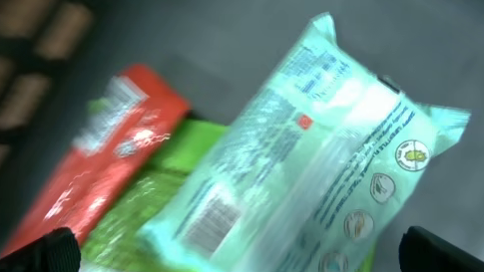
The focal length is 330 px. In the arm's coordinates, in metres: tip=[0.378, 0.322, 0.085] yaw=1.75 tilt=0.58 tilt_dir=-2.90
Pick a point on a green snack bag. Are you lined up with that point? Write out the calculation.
Green snack bag: at (298, 185)
Spot straight below the gripper: (243, 224)
Gap right in the image ≈ 0.023 m
Gap up in the image ≈ 0.016 m
Image right, in the arm's axes = (cos(yaw), sin(yaw)) = (cos(1.75), sin(1.75)) = (-0.178, 0.984)
Image up, in the arm's axes = (-sin(yaw), cos(yaw)) = (-0.984, -0.178)
Move = gap right × image right + gap up × image up = 0.023 × (-0.178, 0.984) + 0.016 × (-0.984, -0.178) = (-0.020, 0.020) m
Goal = tip + move = (0.378, 0.322) + (-0.020, 0.020) = (0.358, 0.342) m
Distance to move = √((-0.020)² + 0.020²) = 0.028 m
Lined up (within 0.02 m)? 0.028 ≥ 0.02, so no
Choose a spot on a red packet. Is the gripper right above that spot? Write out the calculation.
Red packet: at (126, 131)
Spot straight below the gripper: (243, 224)
Gap right in the image ≈ -0.050 m
Gap up in the image ≈ 0.038 m
Image right, in the arm's axes = (cos(yaw), sin(yaw)) = (cos(1.75), sin(1.75)) = (-0.178, 0.984)
Image up, in the arm's axes = (-sin(yaw), cos(yaw)) = (-0.984, -0.178)
Move = gap right × image right + gap up × image up = -0.050 × (-0.178, 0.984) + 0.038 × (-0.984, -0.178) = (-0.028, -0.056) m
Goal = tip + move = (0.378, 0.322) + (-0.028, -0.056) = (0.350, 0.266) m
Distance to move = √((-0.028)² + (-0.056)²) = 0.063 m
Lined up (within 0.02 m)? 0.063 ≥ 0.02, so no
